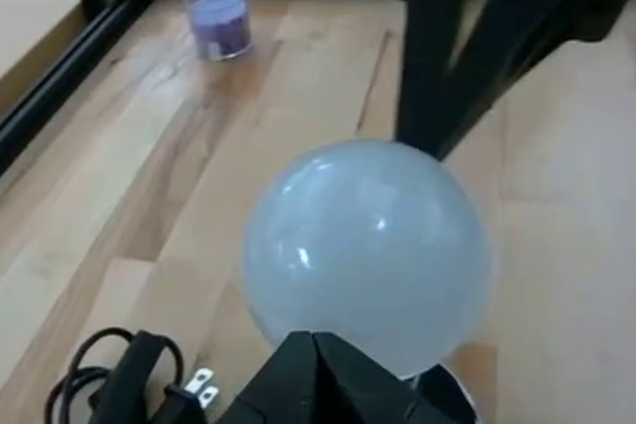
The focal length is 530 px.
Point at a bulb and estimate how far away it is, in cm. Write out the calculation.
Location: (365, 241)
Edge pixels: (250, 220), (487, 284)
Span in the image = √((487 - 250)² + (284 - 220)²) = 245 px
Physical span ≈ 6.0 cm
Depth = focal length · physical span / span in the image = 530 · 6.0 / 245 = 13.0 cm
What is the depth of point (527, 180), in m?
0.307
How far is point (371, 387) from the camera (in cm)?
7.8
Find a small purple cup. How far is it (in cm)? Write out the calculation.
Location: (216, 2)
Edge pixels: (190, 24), (247, 18)
Span in the image = √((247 - 190)² + (24 - 18)²) = 57 px
Physical span ≈ 4.6 cm
Depth = focal length · physical span / span in the image = 530 · 4.6 / 57 = 42.8 cm
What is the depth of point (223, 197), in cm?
33.3
